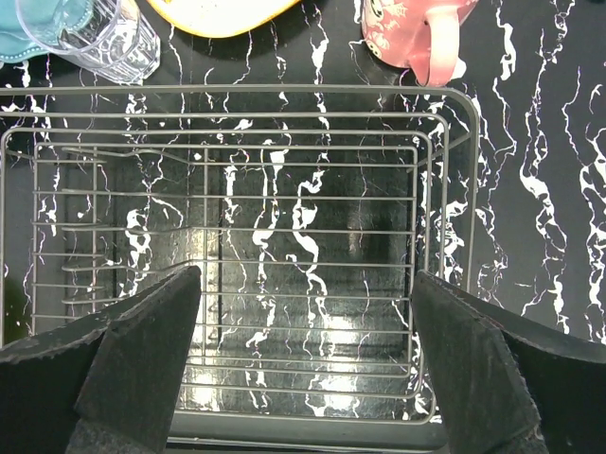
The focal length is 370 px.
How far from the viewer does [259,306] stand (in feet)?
1.204

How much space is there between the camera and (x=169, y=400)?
4.64 inches

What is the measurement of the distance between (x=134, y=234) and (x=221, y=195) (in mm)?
97

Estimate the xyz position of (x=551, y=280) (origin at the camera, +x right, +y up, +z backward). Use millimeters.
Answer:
(232, -47, -348)

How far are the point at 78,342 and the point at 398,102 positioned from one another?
340 millimetres

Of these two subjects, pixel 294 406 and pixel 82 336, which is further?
pixel 294 406

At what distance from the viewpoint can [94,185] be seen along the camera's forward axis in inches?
14.72

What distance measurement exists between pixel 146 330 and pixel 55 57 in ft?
1.323

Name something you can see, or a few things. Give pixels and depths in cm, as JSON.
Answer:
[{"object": "pinkish mug", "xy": [416, 32], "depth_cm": 27.3}]

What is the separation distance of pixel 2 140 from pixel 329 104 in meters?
0.335

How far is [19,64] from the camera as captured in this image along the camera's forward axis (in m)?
0.377

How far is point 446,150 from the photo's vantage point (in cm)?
32.3

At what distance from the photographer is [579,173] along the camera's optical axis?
344mm

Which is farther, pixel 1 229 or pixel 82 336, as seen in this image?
pixel 1 229

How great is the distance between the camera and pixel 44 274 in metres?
0.381

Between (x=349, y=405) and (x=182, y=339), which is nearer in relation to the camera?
(x=182, y=339)

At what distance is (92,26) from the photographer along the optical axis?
1.158 ft

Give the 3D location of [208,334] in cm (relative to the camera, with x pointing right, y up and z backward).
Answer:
(-9.8, -10.4, -37.2)
